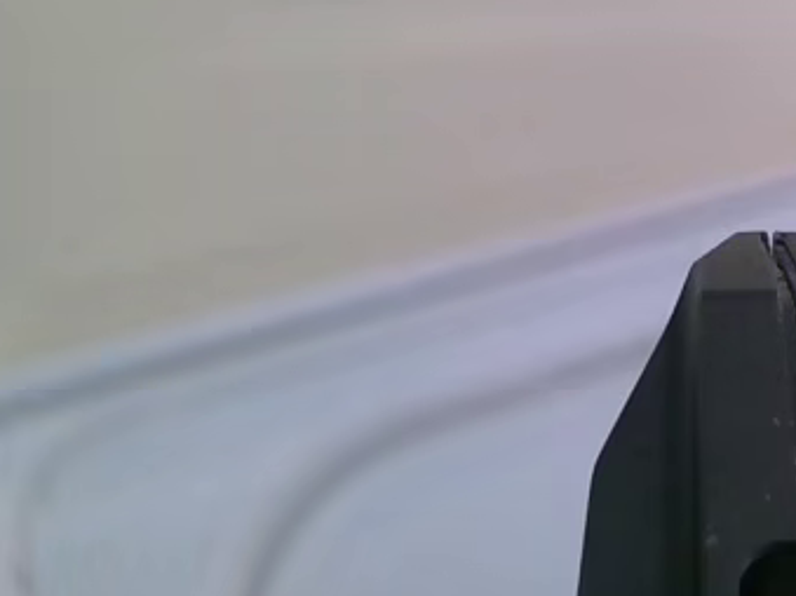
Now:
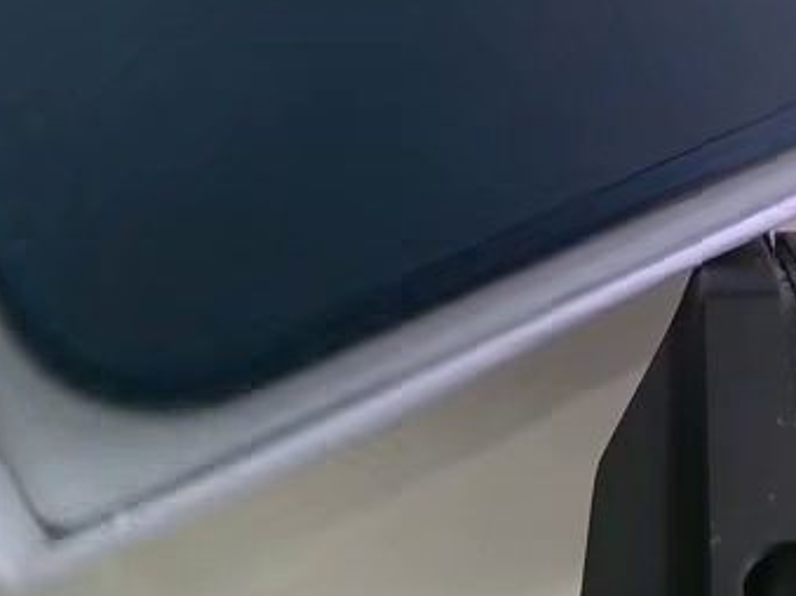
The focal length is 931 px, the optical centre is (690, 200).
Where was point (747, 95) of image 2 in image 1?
out of view
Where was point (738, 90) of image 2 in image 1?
out of view
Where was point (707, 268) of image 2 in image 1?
on the gripper
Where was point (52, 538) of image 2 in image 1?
out of view
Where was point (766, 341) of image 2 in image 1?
on the gripper
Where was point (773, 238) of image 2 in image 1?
on the gripper
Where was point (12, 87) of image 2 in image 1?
out of view
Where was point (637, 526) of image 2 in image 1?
on the gripper
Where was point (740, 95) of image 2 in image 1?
out of view
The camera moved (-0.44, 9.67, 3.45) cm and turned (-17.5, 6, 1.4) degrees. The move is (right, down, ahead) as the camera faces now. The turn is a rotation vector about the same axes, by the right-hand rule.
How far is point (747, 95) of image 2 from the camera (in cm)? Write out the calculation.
Match in image 1: out of view, so can't triangulate
Depth ≈ 9.1 cm
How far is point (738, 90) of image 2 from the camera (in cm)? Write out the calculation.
Match in image 1: out of view, so can't triangulate
Depth ≈ 9.1 cm
